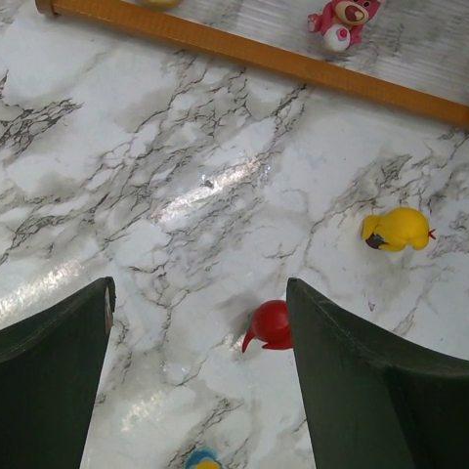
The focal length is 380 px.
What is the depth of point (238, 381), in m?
0.309
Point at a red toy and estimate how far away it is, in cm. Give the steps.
Position in the image: (270, 318)
Endpoints: (264, 302), (267, 348)
Apparent size = sqrt((267 - 264)^2 + (348 - 302)^2) = 46 px
Actual size ≈ 3.3 cm
Depth = focal length * actual size / apparent size = 380 * 3.3 / 46 = 27.3 cm
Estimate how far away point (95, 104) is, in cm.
30.3
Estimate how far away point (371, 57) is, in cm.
37.2
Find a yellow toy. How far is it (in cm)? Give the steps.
Position in the image: (401, 229)
Endpoints: (362, 232), (429, 227)
Apparent size = sqrt((429 - 362)^2 + (232 - 227)^2) = 67 px
Actual size ≈ 5.4 cm
Depth = focal length * actual size / apparent size = 380 * 5.4 / 67 = 30.6 cm
